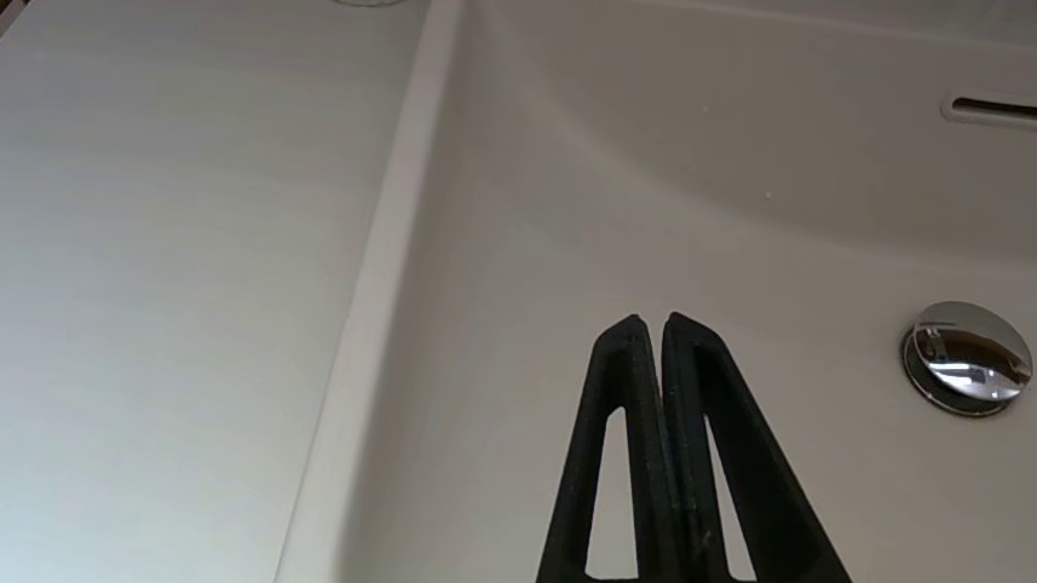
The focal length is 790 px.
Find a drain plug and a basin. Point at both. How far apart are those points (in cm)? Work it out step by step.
Drain plug: pixel (969, 358), depth: about 39.7 cm
Basin: pixel (778, 221), depth: about 43.7 cm
Offset across the image: about 11.7 cm
Depth offset = 43.7 - 39.7 = 4.0 cm
Total distance = sqrt(offset across the image^2 + depth offset^2) = sqrt(11.7^2 + 4.0^2) = 12.4 cm
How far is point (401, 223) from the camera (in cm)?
28.5
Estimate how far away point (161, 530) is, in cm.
27.3
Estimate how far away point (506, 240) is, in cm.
35.7
